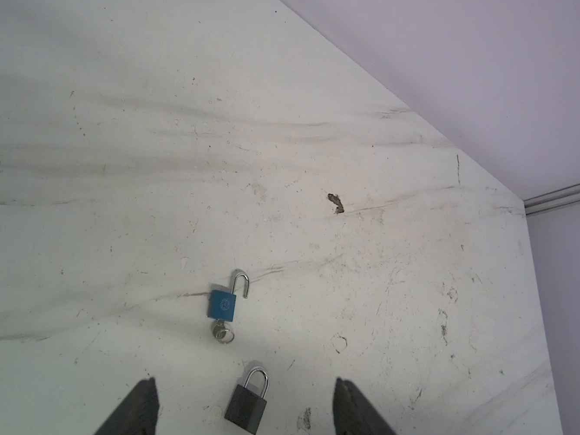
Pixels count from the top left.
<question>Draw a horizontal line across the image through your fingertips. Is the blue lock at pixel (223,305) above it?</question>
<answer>yes</answer>
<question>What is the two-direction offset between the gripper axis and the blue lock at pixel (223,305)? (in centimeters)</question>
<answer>left by 2.2, down by 9.5</answer>
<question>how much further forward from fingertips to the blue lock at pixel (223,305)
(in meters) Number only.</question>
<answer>0.157</answer>
